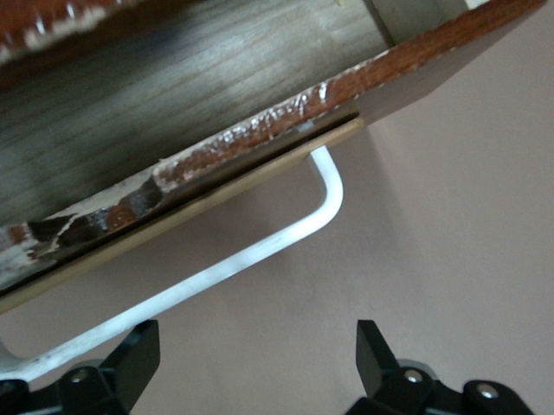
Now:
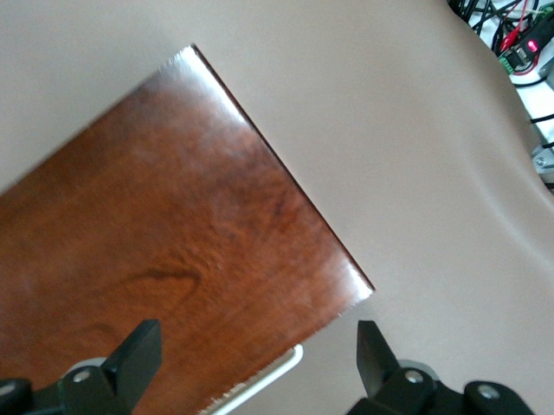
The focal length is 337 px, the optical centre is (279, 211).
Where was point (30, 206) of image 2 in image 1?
out of view
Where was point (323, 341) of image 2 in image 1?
[312, 251]
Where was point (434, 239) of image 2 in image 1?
[510, 115]
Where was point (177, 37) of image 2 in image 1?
out of view
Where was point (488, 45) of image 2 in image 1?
out of view
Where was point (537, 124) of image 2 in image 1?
out of view
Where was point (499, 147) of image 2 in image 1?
out of view
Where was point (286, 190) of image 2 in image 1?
out of view
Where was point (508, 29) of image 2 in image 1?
out of view
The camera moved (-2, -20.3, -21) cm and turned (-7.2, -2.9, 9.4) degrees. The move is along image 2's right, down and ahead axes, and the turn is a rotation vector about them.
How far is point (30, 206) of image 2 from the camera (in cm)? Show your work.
Match in image 1: out of view, so can't triangulate
Estimated depth: about 28.4 cm
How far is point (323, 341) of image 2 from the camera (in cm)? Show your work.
Match in image 1: (312, 251)
Lens distortion: small
With the camera's turn undone = (312, 251) rotated by (7.2, 2.9, -9.4) degrees = (332, 201)
Shift in y = 201 - 341 = -140 px
Pixels from centre = 201 - 211 = -10 px
Depth = (focal length * move down - pixels from centre * move ahead) / shift = (337 * (-20.3) - (-10) * (-21)) / (-140) = (-6841.1 - 210) / (-140) = -7051.1 / (-140) = 50.4 cm
